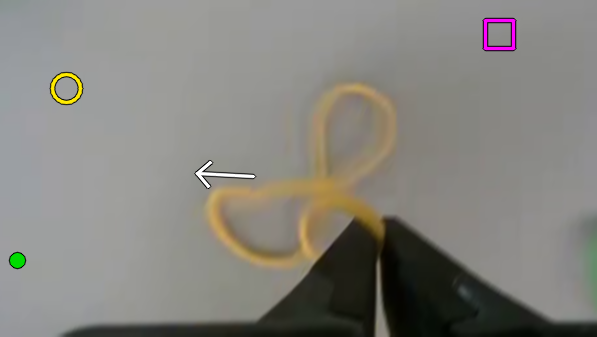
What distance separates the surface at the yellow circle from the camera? 14.9 cm
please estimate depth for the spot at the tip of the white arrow 15.2 cm
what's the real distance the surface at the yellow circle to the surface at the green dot 7.2 cm
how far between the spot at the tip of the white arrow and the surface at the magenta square 11.1 cm
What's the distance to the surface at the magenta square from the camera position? 12.7 cm
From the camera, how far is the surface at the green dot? 17.0 cm
